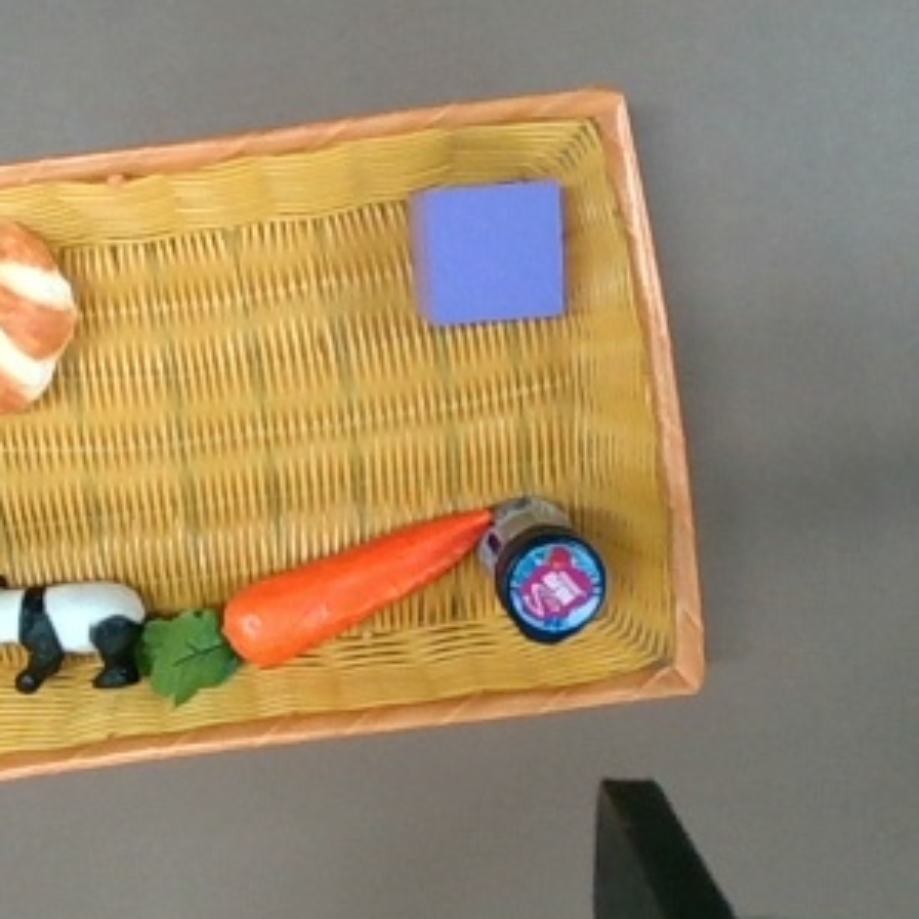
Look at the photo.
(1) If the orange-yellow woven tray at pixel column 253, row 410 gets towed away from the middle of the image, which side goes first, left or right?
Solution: left
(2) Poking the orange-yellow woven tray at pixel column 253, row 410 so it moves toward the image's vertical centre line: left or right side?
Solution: left
